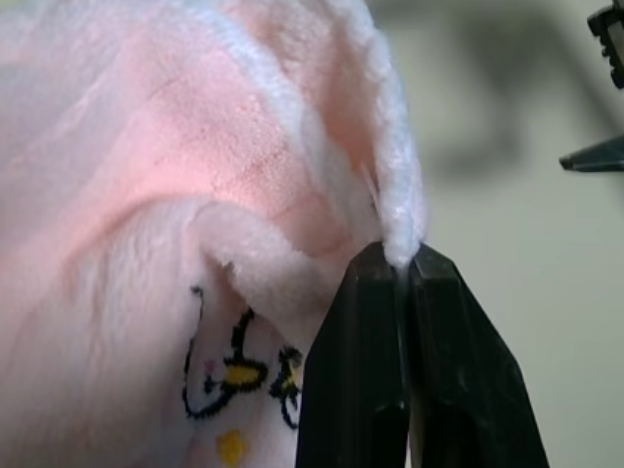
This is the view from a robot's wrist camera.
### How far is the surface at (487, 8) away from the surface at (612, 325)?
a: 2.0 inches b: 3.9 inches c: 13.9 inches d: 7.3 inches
d

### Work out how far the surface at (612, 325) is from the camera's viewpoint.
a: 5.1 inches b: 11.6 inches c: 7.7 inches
b

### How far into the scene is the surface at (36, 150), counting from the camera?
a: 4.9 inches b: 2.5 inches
a

